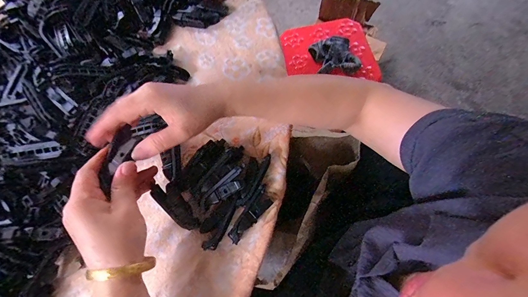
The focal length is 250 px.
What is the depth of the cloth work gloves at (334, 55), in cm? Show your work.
Edge pixels: (312, 57), (358, 58)
Real size: about 13.1 cm
Apparent size = sqrt((358 - 312)^2 + (58 - 57)^2) = 46 px
Distance = focal length * real size / apparent size = 250 * 13.1 / 46 = 71.2 cm
